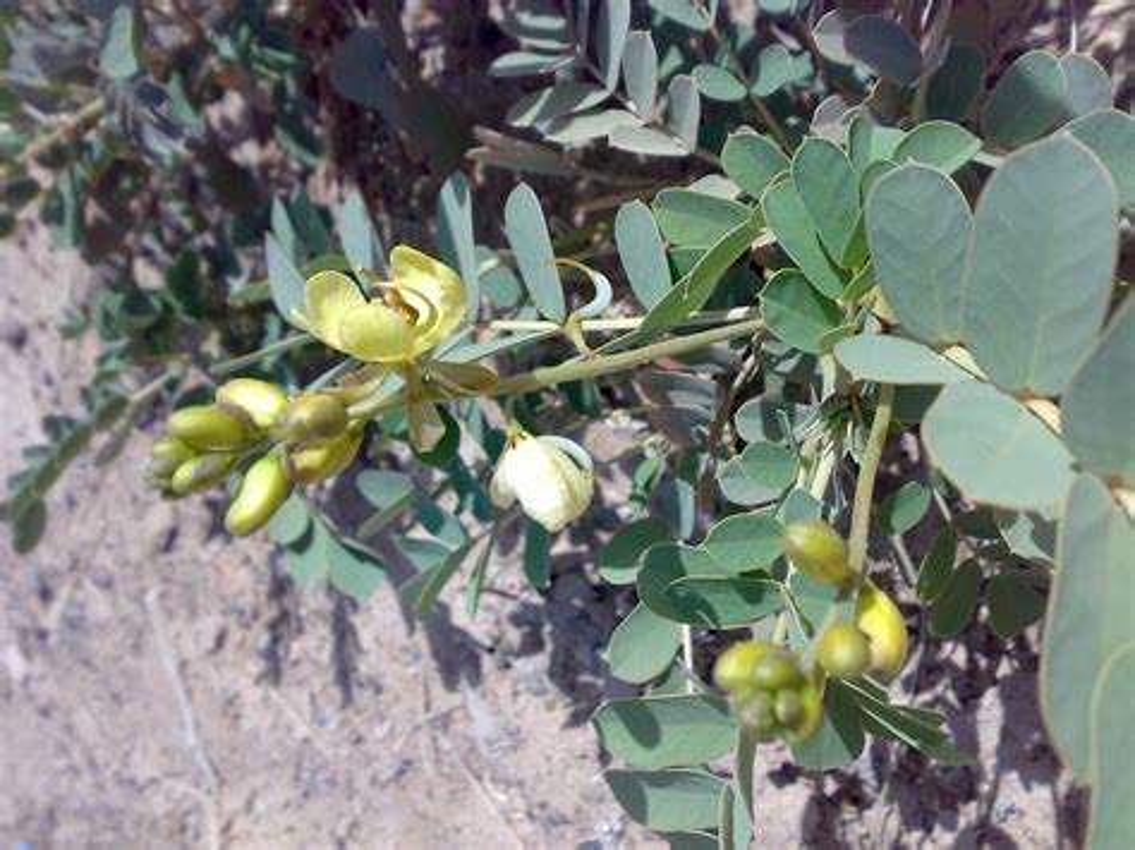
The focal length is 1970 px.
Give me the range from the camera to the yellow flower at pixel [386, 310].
24.4 cm, roughly.
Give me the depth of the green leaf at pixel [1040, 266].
About 21.6 cm.
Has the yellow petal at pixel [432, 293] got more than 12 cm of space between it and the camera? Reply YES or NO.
YES.
